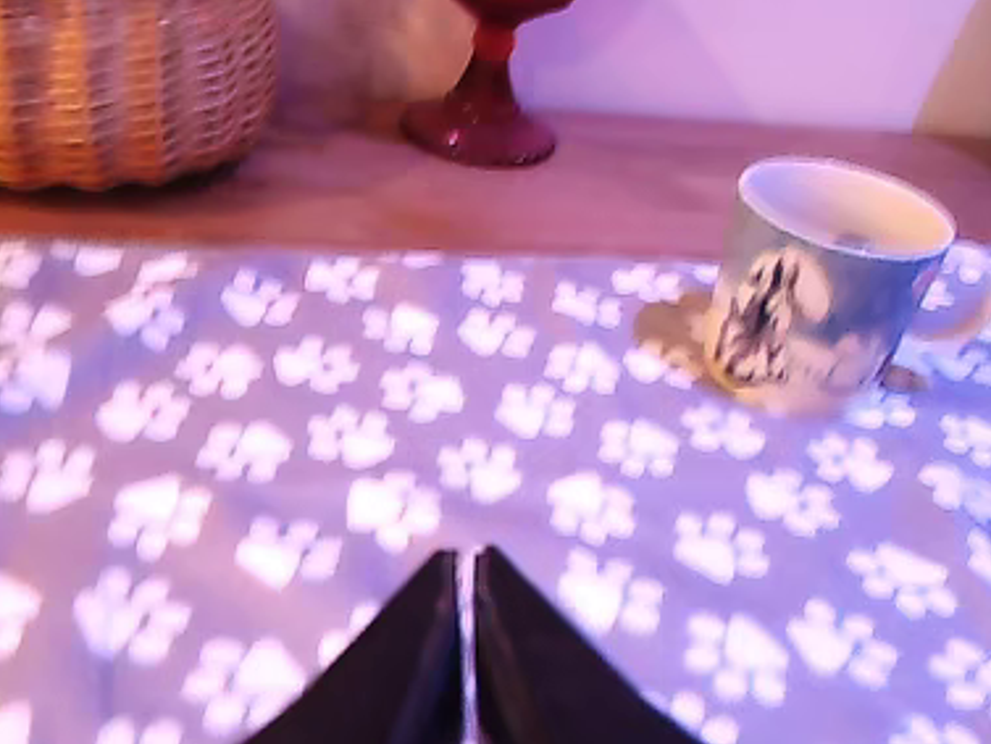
gripper aperture needed for the coffee cup? In centimetres, please. -> Around 7.4 centimeters across.
